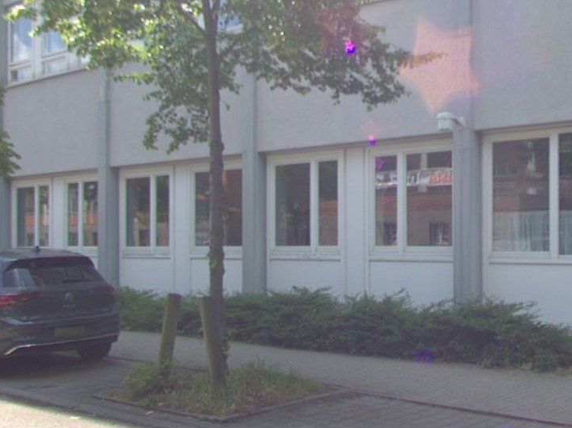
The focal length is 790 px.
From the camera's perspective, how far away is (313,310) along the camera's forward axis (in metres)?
11.5

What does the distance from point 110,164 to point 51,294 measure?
8608 millimetres

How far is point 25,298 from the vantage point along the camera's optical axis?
30.9 feet

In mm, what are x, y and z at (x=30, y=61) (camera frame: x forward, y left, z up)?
(20650, 6191, 3653)

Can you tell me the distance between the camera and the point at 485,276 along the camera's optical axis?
37.9ft

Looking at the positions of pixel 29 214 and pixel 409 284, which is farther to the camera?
pixel 29 214

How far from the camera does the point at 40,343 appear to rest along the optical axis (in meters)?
9.45

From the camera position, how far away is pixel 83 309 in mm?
9942

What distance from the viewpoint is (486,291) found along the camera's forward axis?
11.5m

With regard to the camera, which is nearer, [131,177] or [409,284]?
[409,284]

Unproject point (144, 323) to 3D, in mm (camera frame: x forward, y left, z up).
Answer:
(13513, 2290, -1778)

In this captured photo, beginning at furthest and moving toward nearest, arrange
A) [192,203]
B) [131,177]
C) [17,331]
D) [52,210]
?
1. [52,210]
2. [131,177]
3. [192,203]
4. [17,331]

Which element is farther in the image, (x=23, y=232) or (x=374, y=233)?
(x=23, y=232)

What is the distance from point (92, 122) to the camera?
60.8 ft

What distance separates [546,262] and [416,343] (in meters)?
2.34

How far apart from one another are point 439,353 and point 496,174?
137 inches

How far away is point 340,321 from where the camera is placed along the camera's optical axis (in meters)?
10.6

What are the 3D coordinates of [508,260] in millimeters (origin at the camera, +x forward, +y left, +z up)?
(11280, -3261, -656)

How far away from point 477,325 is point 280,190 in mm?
6671

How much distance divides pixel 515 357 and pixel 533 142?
4.43m

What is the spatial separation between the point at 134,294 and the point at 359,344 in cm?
597

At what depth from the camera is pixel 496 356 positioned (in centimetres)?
891

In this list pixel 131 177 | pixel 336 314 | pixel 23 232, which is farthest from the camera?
pixel 23 232
